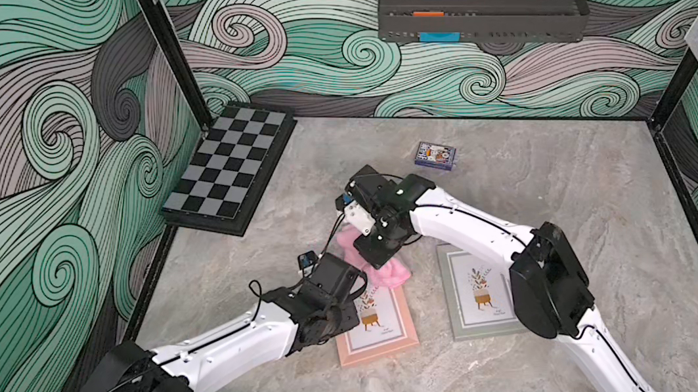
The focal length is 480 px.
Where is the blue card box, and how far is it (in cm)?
(429, 155), 113.9 cm
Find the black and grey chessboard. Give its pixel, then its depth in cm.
(220, 190), 104.6 cm
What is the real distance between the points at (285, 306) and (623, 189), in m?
0.824
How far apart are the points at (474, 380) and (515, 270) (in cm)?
35.9
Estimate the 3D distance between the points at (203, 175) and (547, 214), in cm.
77.2
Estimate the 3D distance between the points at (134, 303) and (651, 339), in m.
1.007
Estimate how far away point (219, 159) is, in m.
1.110
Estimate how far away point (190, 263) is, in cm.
97.5
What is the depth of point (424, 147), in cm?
115.7
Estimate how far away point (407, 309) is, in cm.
89.2
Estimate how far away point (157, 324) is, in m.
0.897
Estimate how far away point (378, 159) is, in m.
1.162
